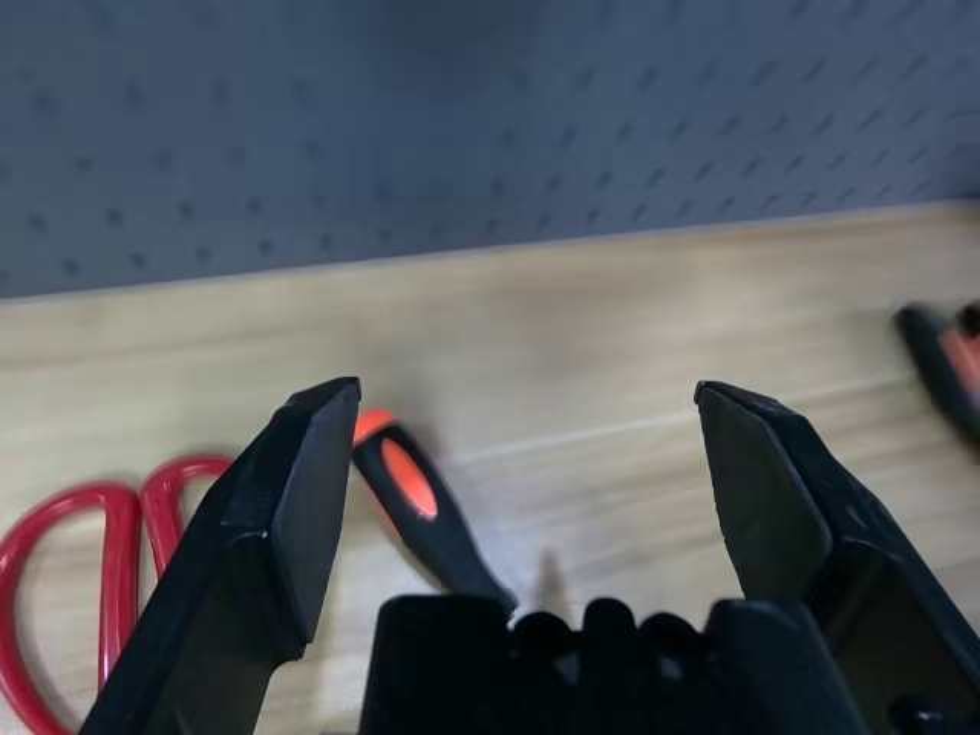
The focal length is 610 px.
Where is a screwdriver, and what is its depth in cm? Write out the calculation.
Pixel: (417, 504)
Opposite edges: (396, 536), (454, 501)
Apparent span = sqrt((454 - 396)^2 + (536 - 501)^2) = 68 px
True span ≈ 2.2 cm
Depth = focal length * true span / apparent span = 610 * 2.2 / 68 = 19.7 cm
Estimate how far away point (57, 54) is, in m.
0.160
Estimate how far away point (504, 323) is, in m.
0.258
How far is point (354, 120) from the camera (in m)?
0.199
